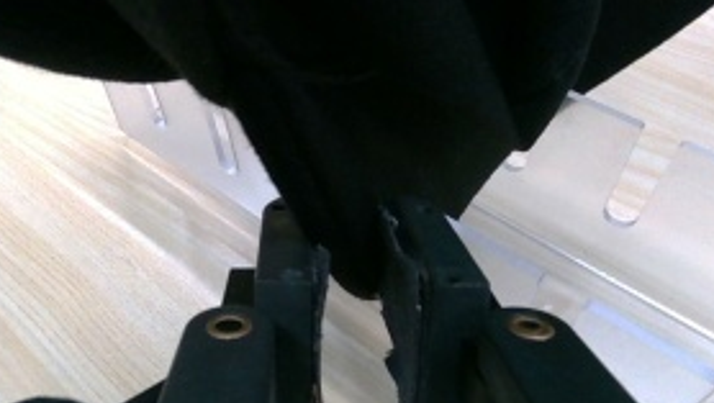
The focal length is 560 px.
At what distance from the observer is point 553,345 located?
0.070 meters

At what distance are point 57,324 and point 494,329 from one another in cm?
17.6

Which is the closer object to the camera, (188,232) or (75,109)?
(188,232)

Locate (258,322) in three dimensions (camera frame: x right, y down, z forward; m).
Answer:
(-0.013, 0.016, 0.071)

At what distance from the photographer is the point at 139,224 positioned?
221 millimetres

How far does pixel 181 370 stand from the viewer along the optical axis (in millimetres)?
61

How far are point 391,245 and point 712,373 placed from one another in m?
0.166

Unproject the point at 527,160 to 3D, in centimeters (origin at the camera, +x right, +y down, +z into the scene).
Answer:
(5.9, -1.4, 20.1)

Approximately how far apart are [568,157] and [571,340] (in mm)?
129

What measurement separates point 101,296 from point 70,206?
48 millimetres

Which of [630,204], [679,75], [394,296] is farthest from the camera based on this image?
[679,75]

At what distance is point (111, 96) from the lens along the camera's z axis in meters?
0.244

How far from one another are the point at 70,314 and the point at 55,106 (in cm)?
11.9

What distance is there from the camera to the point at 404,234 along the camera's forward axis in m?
0.091

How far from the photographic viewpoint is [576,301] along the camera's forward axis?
21.1 centimetres

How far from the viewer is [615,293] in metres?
0.215

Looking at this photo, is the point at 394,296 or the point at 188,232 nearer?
the point at 394,296

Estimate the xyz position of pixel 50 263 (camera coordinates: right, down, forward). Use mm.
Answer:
(-120, 24, 207)

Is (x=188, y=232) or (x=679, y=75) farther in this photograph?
(x=679, y=75)

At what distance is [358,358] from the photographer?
0.194 m

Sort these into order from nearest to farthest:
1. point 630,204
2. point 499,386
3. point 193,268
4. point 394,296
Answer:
point 499,386, point 394,296, point 630,204, point 193,268

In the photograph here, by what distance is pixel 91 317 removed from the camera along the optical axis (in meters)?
0.195

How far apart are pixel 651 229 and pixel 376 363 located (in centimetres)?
10.0
